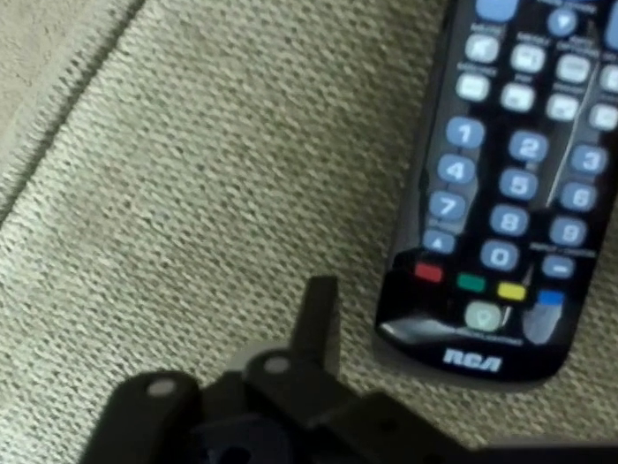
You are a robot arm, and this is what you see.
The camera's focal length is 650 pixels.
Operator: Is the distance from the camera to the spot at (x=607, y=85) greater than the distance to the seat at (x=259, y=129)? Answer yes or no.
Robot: no
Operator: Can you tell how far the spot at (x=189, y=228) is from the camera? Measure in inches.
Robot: about 7.4 inches
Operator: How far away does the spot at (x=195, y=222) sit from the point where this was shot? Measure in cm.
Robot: about 18.6 centimeters
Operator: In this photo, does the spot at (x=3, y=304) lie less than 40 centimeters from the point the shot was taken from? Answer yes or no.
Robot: yes
